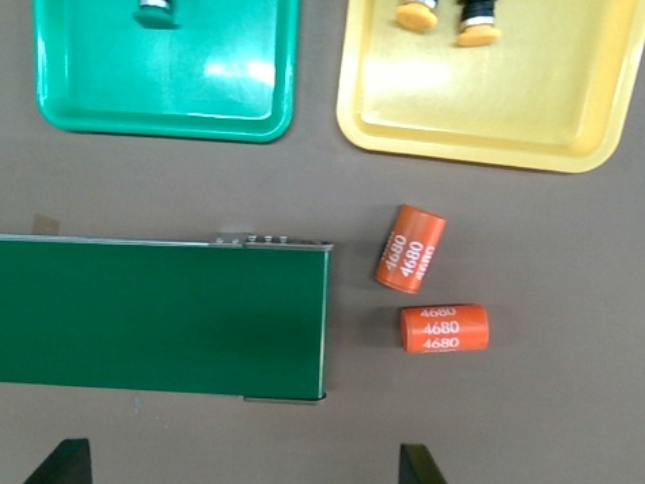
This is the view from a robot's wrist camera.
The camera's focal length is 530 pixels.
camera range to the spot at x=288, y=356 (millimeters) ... 509
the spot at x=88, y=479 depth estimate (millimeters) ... 146
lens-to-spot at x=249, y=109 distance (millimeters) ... 529
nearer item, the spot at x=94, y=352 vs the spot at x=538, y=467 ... spot at x=94, y=352
